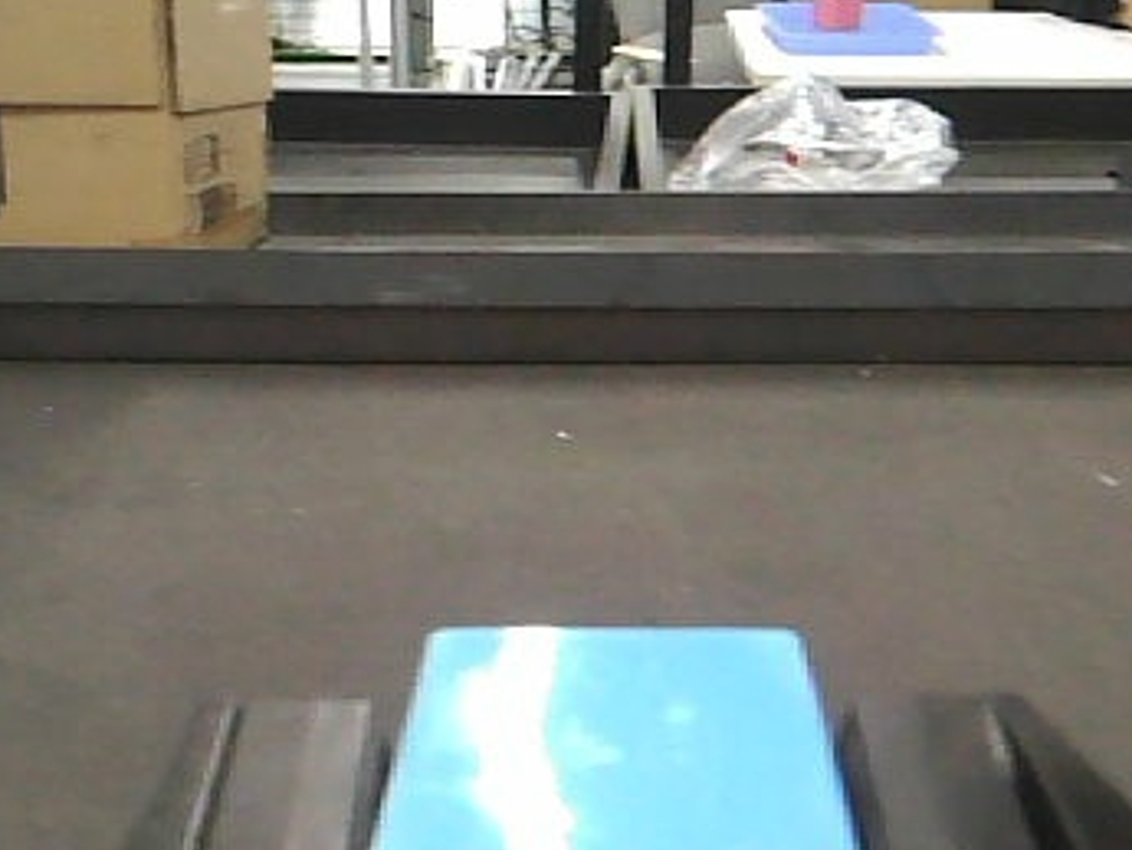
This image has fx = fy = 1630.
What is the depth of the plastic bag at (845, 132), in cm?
173.1
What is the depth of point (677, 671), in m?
0.106
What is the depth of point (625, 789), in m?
0.094
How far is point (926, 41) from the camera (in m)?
2.292
